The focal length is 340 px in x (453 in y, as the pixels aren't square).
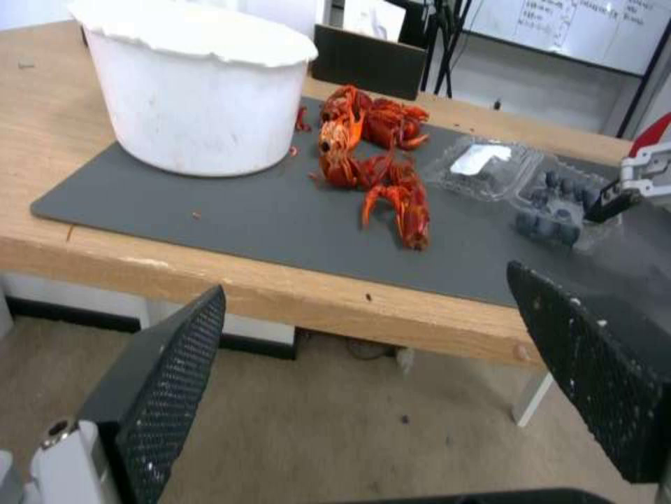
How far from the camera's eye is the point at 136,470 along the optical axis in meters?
0.069

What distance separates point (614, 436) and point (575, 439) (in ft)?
4.741

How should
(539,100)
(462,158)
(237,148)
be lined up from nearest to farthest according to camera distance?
(237,148), (462,158), (539,100)

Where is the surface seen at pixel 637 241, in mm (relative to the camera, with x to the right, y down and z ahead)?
(365, -12, 407)

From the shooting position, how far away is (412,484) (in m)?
0.984

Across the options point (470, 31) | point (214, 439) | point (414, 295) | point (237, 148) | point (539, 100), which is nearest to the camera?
point (414, 295)

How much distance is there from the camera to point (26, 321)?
113.3 centimetres

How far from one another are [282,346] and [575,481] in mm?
1010

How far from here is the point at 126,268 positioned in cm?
23.5

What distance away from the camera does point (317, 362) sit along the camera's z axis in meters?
1.212

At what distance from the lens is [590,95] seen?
277.7 centimetres

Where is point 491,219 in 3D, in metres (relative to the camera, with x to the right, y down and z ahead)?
(0.173, -0.029, 0.375)

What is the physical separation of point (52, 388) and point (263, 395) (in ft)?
2.026

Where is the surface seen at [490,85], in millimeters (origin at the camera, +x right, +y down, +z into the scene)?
(1272, -1037, 2767)

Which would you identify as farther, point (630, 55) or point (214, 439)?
point (630, 55)

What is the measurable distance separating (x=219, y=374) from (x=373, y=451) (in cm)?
52.6

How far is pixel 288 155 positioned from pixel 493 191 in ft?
0.802

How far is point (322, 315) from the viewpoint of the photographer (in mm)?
244

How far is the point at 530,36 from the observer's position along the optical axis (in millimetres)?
2414

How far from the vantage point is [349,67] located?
0.693 metres

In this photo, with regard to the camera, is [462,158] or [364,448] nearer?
[462,158]

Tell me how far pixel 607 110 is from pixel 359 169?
3467mm

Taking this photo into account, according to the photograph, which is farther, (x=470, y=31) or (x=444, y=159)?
(x=470, y=31)
